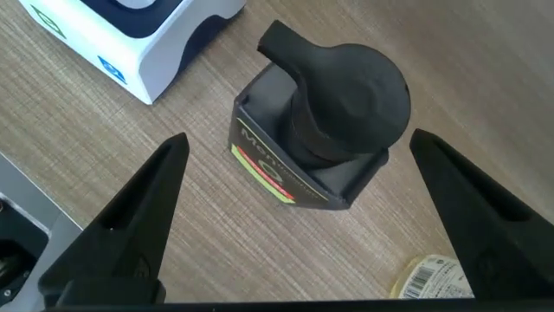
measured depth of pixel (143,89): 17.4 centimetres
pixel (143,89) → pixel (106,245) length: 13.1 centimetres
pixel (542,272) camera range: 6.1 centimetres
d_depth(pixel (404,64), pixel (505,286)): 16.9 centimetres
